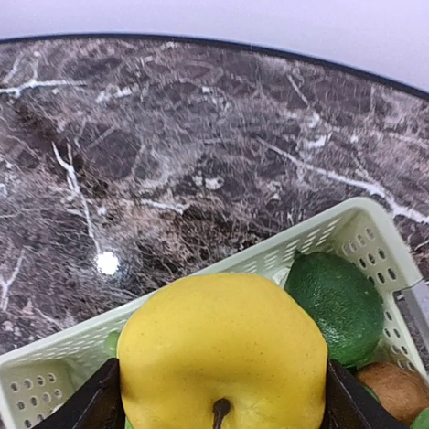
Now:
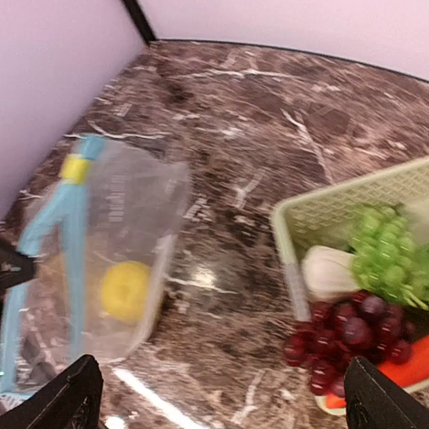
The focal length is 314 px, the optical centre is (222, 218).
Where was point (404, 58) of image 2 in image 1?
[241, 23]
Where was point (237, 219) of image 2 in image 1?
[5, 326]
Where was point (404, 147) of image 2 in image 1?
[220, 185]
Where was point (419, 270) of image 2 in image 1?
out of view
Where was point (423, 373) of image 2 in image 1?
out of view
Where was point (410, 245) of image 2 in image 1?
out of view
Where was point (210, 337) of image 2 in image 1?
out of view
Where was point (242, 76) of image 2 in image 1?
[19, 93]
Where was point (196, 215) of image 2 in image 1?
out of view
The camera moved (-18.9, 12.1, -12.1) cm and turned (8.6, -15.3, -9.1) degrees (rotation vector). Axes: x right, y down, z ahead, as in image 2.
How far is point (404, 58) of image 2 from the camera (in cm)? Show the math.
In image 1: (241, 23)
Lens distortion: too large to triangulate
Depth by eye ≈ 45.5 cm
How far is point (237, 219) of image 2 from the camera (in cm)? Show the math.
In image 1: (5, 326)
Lens distortion: too large to triangulate
Depth by eye ≈ 41.5 cm
